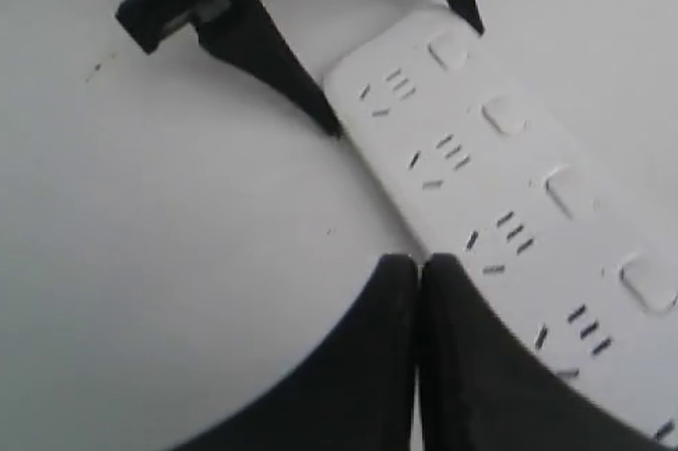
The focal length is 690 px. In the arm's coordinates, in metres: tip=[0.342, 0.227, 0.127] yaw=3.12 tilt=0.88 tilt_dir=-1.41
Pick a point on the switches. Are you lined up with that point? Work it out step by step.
Switches: pixel (568, 191)
Spot straight below the gripper: (489, 440)
Gap right in the picture ≈ 0.035 m
Gap up in the picture ≈ 0.082 m
Picture right, in the arm's axes = (cos(yaw), sin(yaw)) = (cos(3.12), sin(3.12)) = (-1.000, 0.022)
Picture up, in the arm's axes = (-sin(yaw), cos(yaw)) = (-0.022, -1.000)
Move = gap right × picture right + gap up × picture up = 0.035 × (-1.000, 0.022) + 0.082 × (-0.022, -1.000) = (-0.037, -0.081) m
Goal = tip + move = (0.342, 0.227) + (-0.037, -0.081) = (0.305, 0.146) m
Length of the move = √((-0.037)² + (-0.081)²) = 0.089 m
Lined up (within 0.02 m)? 0.089 ≥ 0.02, so no
